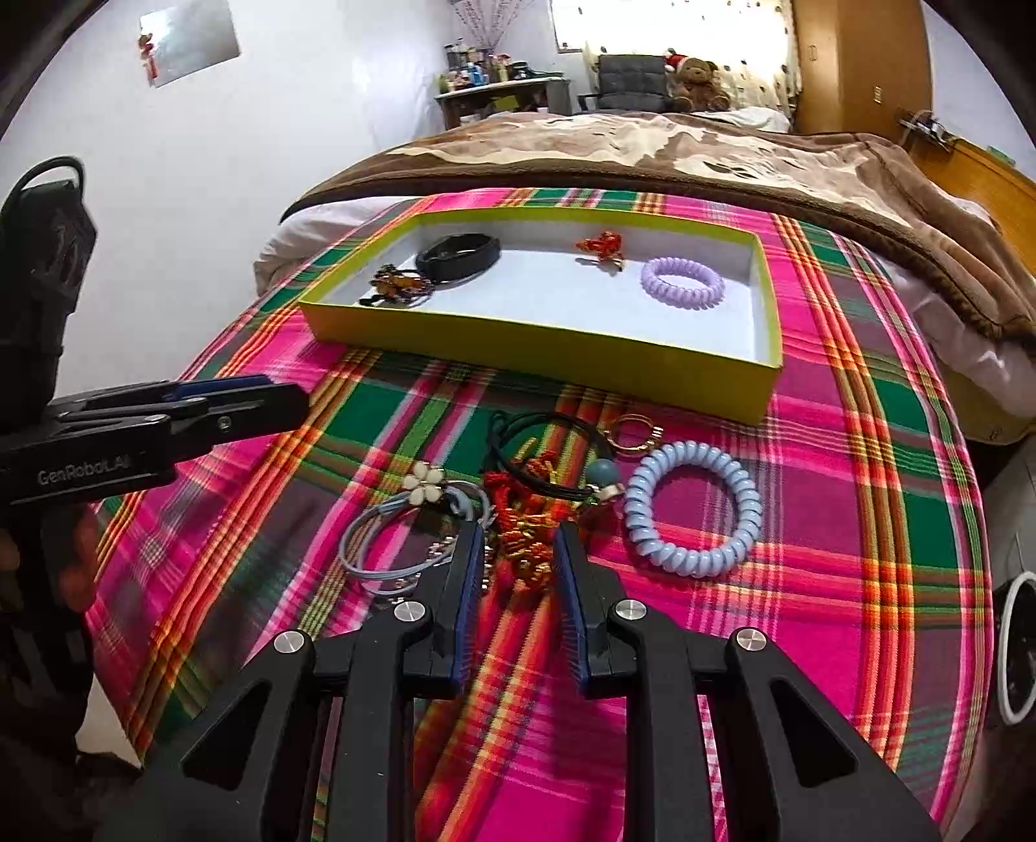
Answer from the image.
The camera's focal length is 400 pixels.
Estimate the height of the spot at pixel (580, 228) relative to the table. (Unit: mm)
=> Roughly 17 millimetres
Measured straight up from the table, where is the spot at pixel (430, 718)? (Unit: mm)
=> Roughly 0 millimetres
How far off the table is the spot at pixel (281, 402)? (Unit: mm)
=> Roughly 50 millimetres
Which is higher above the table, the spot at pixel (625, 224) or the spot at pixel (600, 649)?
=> The spot at pixel (600, 649)
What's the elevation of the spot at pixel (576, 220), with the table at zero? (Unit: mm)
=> Roughly 22 millimetres
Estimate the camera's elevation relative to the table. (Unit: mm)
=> Roughly 130 millimetres
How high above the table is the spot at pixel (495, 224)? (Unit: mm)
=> Roughly 17 millimetres
